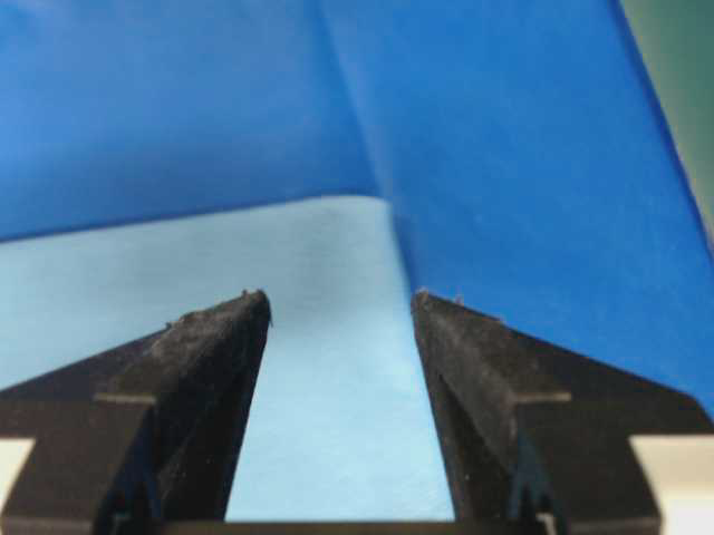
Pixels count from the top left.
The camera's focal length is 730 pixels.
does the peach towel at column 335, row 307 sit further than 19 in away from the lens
I can't answer that: there isn't a peach towel in the photo.
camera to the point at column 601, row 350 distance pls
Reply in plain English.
From the lens, the point at column 601, row 350 is about 12.4 in away.
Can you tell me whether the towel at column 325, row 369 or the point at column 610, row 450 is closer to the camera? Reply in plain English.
Of the towel at column 325, row 369 and the point at column 610, row 450, the lower depth value goes to the point at column 610, row 450.
